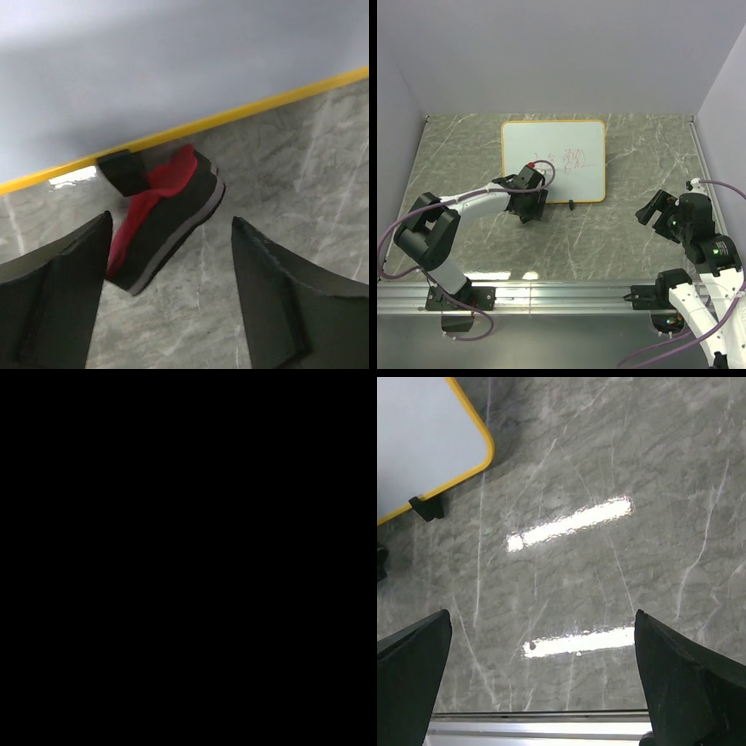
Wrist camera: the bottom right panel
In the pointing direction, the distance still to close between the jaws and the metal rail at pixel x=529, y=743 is 1.9 cm.
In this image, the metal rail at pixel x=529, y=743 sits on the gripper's left.
